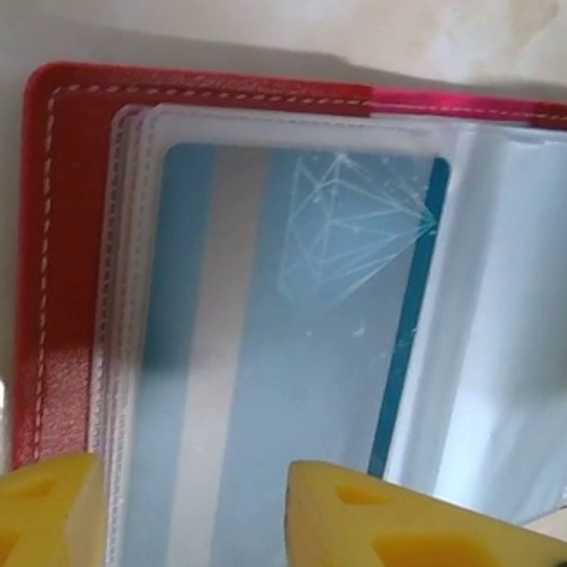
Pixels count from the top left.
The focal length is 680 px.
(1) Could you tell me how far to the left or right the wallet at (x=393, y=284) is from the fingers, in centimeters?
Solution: 3.7 cm to the right
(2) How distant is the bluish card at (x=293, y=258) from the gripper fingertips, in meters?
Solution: 0.042 m
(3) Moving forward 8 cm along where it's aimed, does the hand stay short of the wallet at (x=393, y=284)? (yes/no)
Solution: No
